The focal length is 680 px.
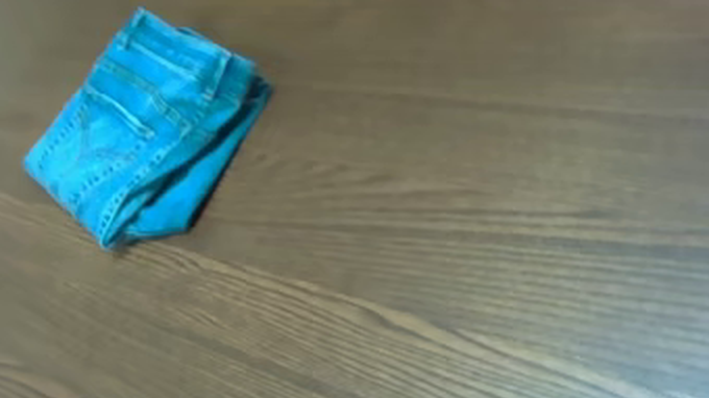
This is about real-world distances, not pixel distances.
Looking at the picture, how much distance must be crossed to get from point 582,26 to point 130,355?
19.91 inches

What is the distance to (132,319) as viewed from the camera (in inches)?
24.63

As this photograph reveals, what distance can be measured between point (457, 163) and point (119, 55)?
1.366 feet

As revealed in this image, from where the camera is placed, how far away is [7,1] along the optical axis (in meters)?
0.929

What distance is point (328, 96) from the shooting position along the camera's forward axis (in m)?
0.695

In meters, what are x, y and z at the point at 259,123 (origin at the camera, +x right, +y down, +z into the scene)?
(-0.101, -0.079, 0.710)

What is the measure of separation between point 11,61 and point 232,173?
0.493 m

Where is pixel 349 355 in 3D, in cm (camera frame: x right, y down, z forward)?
(-0.5, 12.1, 52.6)

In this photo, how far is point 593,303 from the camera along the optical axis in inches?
18.96

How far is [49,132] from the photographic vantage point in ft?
2.519

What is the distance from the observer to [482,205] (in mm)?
557

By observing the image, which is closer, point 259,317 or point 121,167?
point 259,317

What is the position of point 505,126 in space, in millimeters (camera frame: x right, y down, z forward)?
(129, -63, 593)

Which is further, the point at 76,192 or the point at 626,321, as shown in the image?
the point at 76,192

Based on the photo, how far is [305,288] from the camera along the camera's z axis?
57.5 cm

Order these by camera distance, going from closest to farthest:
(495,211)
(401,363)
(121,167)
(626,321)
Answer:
(626,321)
(401,363)
(495,211)
(121,167)

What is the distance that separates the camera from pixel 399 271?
1.808 feet

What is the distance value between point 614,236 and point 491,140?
0.136 metres

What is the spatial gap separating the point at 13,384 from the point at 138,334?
0.145 meters

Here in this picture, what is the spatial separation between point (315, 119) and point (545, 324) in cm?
31.1

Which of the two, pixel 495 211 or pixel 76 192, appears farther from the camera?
pixel 76 192

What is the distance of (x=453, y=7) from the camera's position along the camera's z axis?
699 mm

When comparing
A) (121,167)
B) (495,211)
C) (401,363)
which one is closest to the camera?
(401,363)
